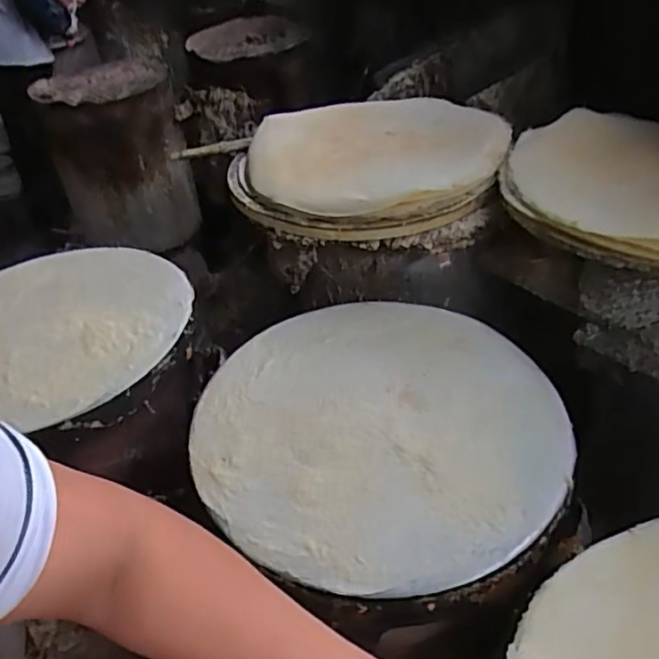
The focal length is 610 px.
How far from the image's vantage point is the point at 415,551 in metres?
0.506

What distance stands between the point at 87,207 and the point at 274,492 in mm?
1459

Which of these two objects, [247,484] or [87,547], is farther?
[247,484]

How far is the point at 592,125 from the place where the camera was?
0.802 metres

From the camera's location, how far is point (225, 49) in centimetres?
183.3

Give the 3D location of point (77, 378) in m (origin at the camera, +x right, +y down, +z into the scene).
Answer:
(-0.291, 0.057, 0.707)

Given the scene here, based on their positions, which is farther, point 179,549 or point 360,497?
point 360,497

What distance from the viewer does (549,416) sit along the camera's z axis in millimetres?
600

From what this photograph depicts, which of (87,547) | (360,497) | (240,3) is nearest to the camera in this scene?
(87,547)

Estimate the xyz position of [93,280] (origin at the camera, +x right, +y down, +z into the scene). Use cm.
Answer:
(-33.5, -6.9, 87.1)

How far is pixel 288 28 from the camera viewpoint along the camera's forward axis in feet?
6.080

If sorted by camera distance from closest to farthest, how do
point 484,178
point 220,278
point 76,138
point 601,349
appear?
point 601,349 < point 484,178 < point 76,138 < point 220,278

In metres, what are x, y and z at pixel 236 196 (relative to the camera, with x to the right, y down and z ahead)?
(-0.127, -0.182, 0.841)

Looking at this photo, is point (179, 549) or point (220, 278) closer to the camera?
point (179, 549)

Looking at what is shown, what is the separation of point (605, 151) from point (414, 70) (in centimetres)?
68.3

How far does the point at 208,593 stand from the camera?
355mm

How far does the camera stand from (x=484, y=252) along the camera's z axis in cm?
80.3

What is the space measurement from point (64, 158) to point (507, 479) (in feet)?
5.153

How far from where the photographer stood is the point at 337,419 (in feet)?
1.998

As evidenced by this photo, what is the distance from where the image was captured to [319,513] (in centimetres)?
54.0

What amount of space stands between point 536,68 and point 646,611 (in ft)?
3.135

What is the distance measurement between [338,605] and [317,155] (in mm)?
635

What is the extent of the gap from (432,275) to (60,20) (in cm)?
186.5
